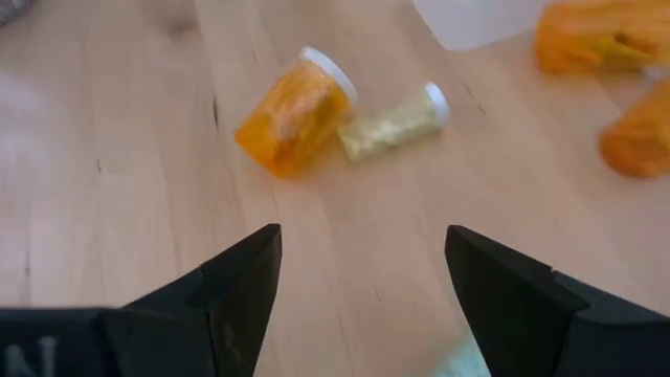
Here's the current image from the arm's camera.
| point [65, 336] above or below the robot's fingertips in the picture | below |
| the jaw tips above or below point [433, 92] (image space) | below |
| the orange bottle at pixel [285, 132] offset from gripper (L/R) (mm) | 37 left |
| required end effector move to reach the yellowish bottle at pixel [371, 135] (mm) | 12 right; 13 up; 111 forward |
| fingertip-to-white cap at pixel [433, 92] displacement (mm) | 47 right; 39 up; 106 forward |
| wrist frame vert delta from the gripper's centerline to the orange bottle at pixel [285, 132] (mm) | 20 up |
